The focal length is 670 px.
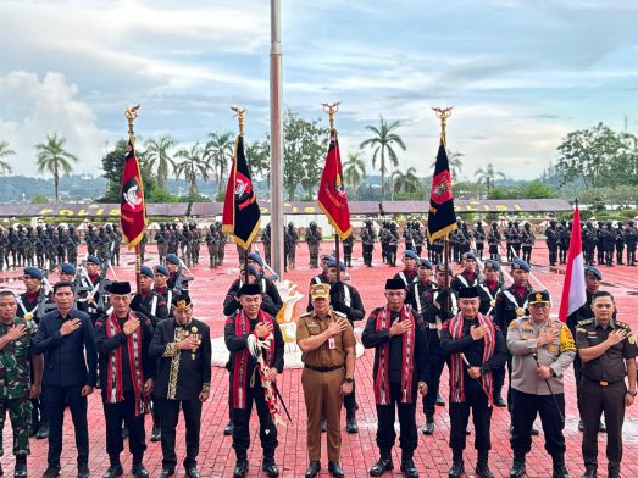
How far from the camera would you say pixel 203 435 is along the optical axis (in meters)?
7.43

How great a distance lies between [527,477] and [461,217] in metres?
39.3

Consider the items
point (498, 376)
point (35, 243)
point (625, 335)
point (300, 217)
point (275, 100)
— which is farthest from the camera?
point (300, 217)

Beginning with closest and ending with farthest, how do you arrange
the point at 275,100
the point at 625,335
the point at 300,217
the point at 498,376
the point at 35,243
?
the point at 625,335 → the point at 498,376 → the point at 275,100 → the point at 35,243 → the point at 300,217

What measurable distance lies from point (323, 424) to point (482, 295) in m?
2.58

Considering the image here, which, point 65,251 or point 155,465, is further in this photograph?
point 65,251

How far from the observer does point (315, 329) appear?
609 cm

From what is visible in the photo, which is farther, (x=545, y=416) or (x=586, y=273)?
(x=586, y=273)

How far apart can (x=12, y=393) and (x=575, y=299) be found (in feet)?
18.3

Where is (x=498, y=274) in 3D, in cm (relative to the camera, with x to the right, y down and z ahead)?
(230, 46, 871)

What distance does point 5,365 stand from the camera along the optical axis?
6.12m

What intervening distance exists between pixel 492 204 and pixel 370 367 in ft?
126

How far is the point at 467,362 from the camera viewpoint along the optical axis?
6.27m

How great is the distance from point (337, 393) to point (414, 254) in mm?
3996

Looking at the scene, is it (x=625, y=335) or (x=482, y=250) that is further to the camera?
(x=482, y=250)

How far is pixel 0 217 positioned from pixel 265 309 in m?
43.0

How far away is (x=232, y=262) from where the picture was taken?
90.1 feet

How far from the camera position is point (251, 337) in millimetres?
6125

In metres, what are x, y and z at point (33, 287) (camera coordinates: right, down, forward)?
(-3.24, 0.55, 7.58)

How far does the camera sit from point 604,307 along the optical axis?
5909 millimetres

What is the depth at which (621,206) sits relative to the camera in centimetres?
5834

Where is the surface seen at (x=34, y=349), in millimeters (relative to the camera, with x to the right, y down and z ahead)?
(-2631, 1022, 6188)

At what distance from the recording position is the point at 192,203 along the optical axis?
156ft
